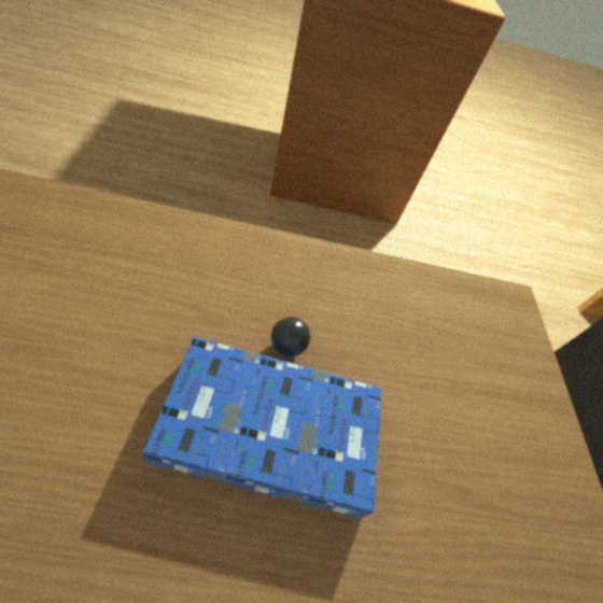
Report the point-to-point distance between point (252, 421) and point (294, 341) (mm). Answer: 91 millimeters.
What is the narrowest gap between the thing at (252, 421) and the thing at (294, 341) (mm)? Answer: 15 millimeters.
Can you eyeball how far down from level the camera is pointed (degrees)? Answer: 51°.
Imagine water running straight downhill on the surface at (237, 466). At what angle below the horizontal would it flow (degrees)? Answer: 0°.
